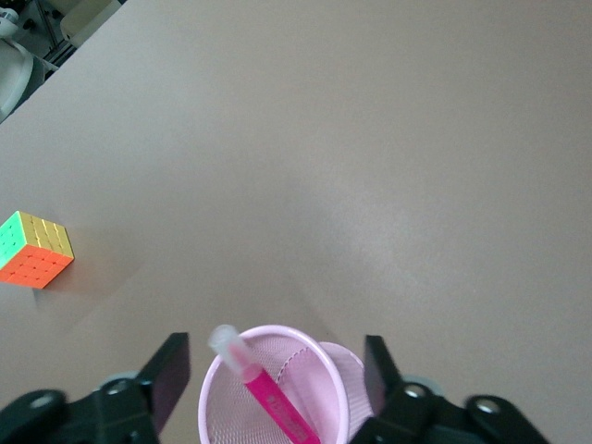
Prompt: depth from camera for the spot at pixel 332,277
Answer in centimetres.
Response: Approx. 30.6 cm.

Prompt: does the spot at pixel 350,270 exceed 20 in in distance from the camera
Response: No.

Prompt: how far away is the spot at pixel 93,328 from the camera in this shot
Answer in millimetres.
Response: Approx. 389 mm.

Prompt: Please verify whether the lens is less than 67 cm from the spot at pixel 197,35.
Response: Yes.

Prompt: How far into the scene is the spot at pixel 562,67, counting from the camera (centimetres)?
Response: Approx. 29.0 cm.

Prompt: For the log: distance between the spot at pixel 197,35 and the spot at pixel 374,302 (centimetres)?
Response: Approx. 44.3 cm.

